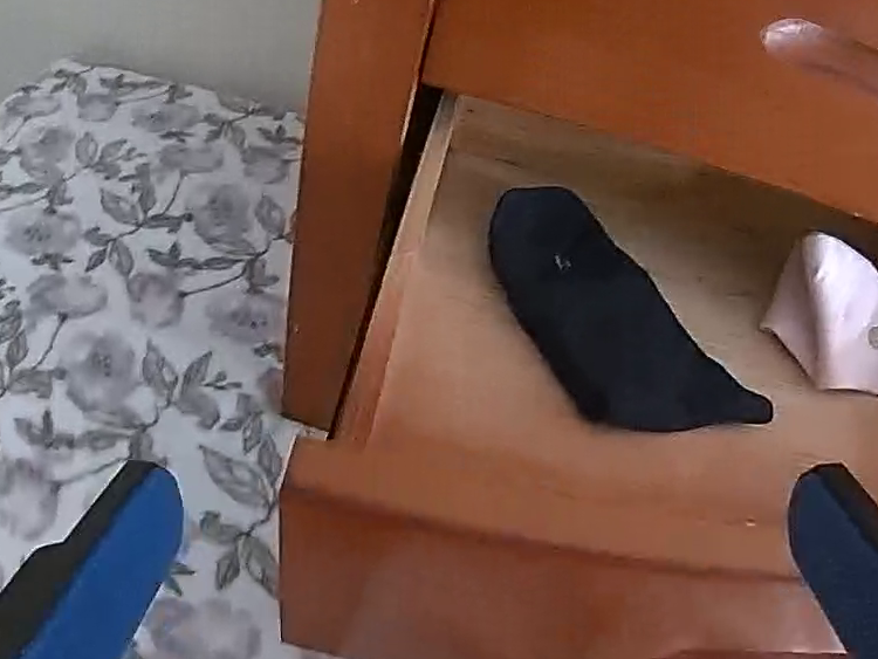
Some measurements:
False or true: from the camera, it is false that the folded pale pink sock at 841,324 is left of the dark navy sock at 619,318?
[A] true [B] false
Answer: A
Would pulling the dark navy sock at 619,318 toward the folded pale pink sock at 841,324 mean dragging it to the left in the image?
[A] no [B] yes
Answer: A
